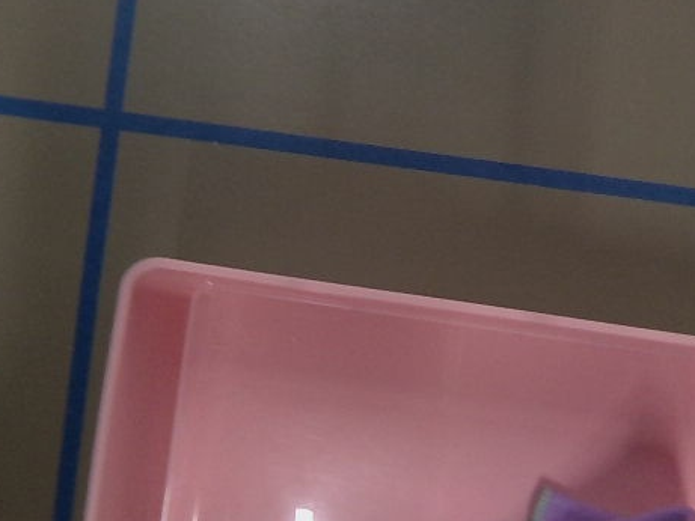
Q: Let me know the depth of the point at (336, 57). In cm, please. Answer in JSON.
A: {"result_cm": 38.6}
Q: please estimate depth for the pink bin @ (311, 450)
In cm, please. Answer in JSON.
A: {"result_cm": 37.4}
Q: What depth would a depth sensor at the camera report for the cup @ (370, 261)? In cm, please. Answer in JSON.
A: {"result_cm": null}
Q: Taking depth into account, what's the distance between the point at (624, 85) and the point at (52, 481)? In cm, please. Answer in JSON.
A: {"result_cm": 38.2}
